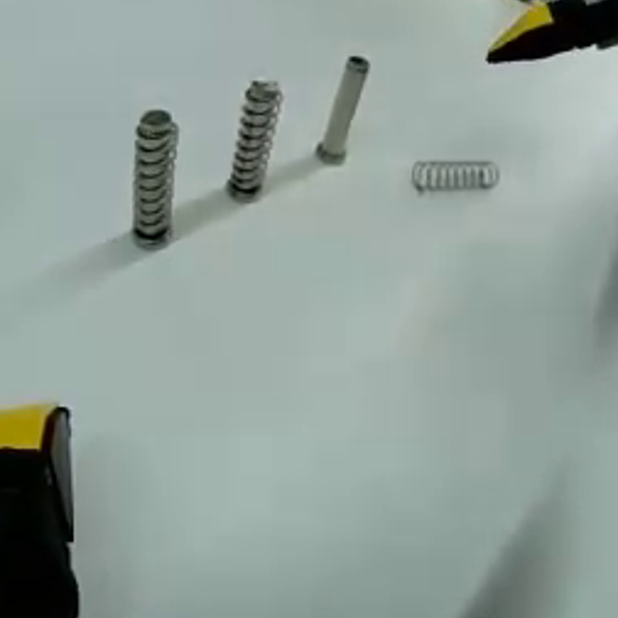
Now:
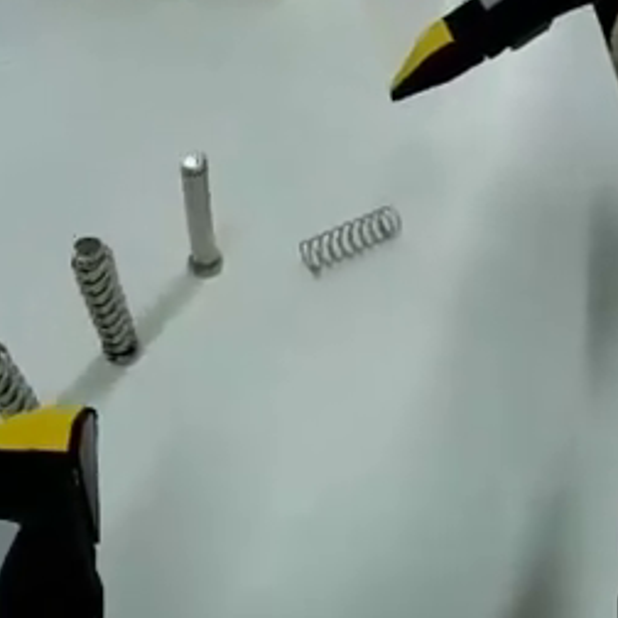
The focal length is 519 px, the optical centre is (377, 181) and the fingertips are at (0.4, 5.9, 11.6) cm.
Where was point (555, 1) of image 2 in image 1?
out of view
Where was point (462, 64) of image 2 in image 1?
[554, 48]
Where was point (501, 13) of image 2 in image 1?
[597, 12]
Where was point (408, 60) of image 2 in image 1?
[508, 30]
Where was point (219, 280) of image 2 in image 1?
[339, 171]
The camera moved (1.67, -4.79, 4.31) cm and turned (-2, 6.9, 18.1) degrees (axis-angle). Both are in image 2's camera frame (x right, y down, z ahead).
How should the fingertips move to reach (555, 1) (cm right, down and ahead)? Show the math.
In image 1: out of view, so can't triangulate
Estimated depth ≈ 24.4 cm
Right of the camera ≈ 9.2 cm
Down from the camera ≈ -9.2 cm
From the fingertips = (right, down, depth) - fingertips = (9.2, -9.2, 24.4) - (0.4, 5.9, 11.6) = (8.8, -15.1, 12.8) cm
Would closing now pinch that exact spot? no
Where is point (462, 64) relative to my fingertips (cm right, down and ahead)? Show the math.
In image 1: (554, 48)
Lens distortion: too large to triangulate
Estimated depth ≈ 26.4 cm
Right of the camera ≈ 4.5 cm
Down from the camera ≈ -6.1 cm
From the fingertips = (right, down, depth) - fingertips = (4.5, -6.1, 26.4) - (0.4, 5.9, 11.6) = (4.1, -12.0, 14.8) cm
Would closing now pinch that exact spot? no
